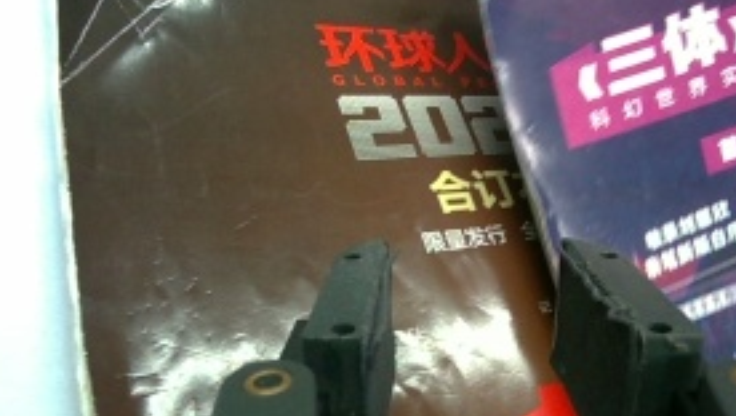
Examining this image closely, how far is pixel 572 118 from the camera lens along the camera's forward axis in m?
0.160

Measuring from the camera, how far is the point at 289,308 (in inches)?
5.09

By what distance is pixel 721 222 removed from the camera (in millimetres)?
146

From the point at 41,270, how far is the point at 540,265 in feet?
0.391

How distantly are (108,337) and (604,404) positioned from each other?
0.089m

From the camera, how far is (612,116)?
15.7 cm

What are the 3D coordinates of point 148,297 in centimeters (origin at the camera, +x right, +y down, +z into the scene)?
(-4.4, 1.8, 11.9)

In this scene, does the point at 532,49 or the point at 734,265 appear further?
the point at 532,49

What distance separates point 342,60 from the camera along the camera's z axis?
17.5cm

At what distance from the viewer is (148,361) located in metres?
0.112

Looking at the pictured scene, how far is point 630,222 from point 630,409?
0.096m

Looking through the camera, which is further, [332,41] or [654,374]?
[332,41]

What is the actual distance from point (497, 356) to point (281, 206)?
2.52 inches

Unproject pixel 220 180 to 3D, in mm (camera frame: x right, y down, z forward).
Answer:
(-34, -6, 140)

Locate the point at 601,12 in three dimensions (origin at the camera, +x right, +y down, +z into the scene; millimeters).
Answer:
(65, -55, 159)

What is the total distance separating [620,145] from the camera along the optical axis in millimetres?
156

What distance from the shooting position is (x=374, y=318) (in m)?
0.082

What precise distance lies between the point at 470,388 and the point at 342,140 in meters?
0.073

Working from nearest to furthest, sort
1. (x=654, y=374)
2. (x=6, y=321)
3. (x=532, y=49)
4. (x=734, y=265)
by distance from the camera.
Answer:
1. (x=654, y=374)
2. (x=6, y=321)
3. (x=734, y=265)
4. (x=532, y=49)

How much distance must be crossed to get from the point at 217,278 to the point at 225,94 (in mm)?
52

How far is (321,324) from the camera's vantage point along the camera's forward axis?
0.250 ft

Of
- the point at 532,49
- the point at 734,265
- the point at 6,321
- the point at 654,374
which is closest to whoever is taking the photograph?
the point at 654,374

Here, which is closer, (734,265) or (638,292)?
(638,292)
